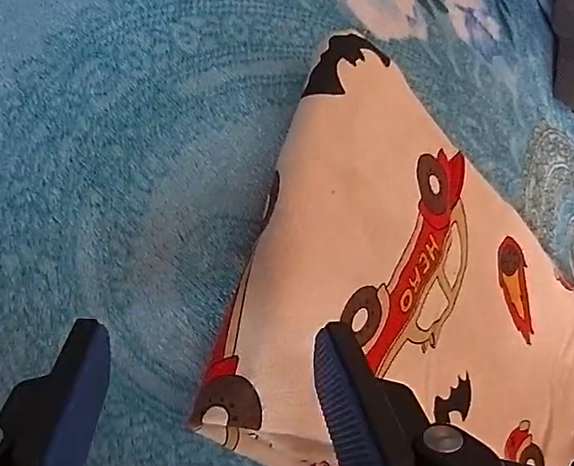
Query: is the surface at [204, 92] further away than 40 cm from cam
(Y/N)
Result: N.
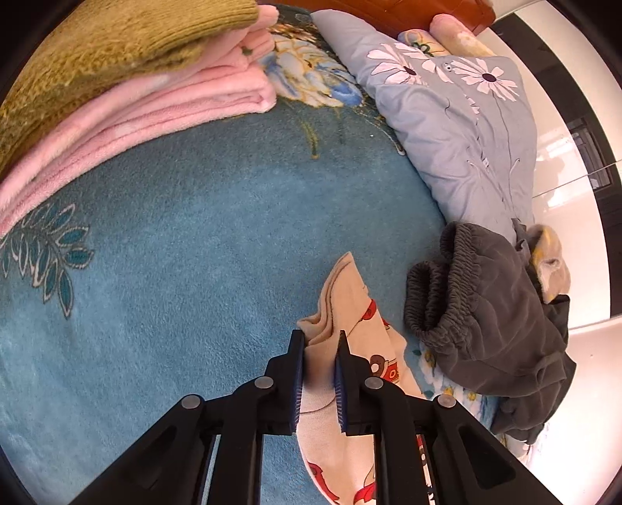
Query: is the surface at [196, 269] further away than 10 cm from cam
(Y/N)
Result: Y.
